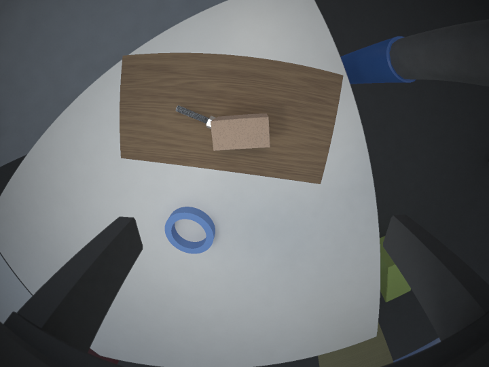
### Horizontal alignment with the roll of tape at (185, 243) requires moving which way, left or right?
Left.

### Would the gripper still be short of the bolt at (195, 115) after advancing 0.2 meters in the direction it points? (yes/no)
Yes.

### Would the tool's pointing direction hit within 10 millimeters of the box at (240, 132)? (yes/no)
No.

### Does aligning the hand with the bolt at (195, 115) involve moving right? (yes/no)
No.

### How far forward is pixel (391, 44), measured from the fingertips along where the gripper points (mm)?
285 millimeters.

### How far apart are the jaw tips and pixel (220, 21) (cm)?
36.9 centimeters.

